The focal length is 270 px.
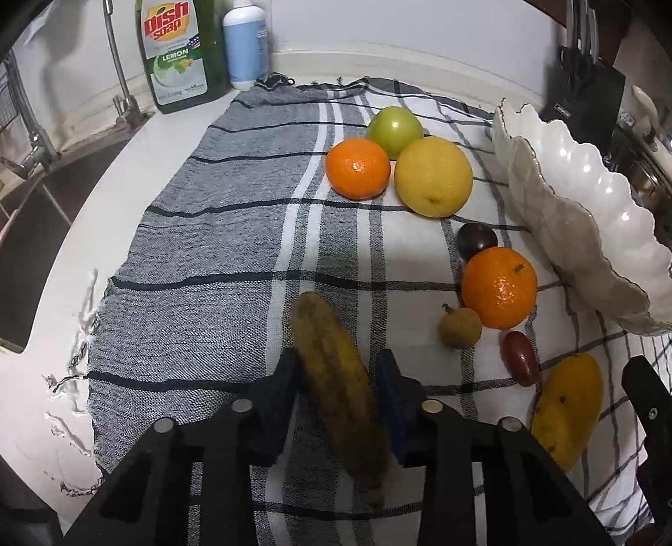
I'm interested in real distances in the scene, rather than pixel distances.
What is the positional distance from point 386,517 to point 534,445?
0.082m

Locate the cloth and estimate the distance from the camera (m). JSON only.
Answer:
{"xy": [200, 235], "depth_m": 0.162}

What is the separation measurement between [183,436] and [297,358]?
5.7cm

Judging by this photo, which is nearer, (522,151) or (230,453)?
(230,453)

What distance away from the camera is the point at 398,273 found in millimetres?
157

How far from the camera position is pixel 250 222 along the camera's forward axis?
17.1 centimetres

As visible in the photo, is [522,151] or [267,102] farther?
[267,102]

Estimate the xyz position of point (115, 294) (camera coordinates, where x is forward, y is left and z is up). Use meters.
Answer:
(0.136, 0.148, -0.012)

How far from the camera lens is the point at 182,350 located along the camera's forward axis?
0.122m

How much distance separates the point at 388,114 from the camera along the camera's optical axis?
187 mm

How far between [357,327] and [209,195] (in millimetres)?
145

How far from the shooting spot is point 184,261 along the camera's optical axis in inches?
5.98

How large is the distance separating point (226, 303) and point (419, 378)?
110mm

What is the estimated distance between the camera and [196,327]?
5.15 inches

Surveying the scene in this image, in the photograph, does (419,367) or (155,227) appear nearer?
(419,367)

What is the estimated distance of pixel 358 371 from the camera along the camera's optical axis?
10.2 cm

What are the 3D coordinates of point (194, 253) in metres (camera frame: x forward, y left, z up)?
(0.155, 0.089, 0.013)

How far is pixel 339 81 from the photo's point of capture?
1.088 feet
